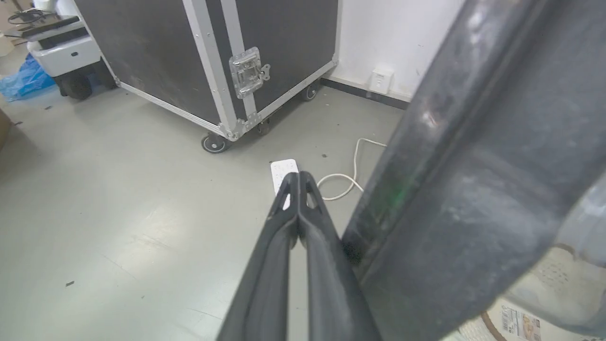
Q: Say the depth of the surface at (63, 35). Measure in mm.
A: 1264 mm
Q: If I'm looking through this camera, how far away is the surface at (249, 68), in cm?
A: 71.2 cm
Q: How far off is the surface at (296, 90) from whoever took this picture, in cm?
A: 98.8 cm
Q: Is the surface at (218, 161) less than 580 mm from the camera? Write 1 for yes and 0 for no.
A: 0
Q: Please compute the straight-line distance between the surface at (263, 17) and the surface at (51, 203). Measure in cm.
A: 101.6 cm
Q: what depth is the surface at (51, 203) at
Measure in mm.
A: 826 mm
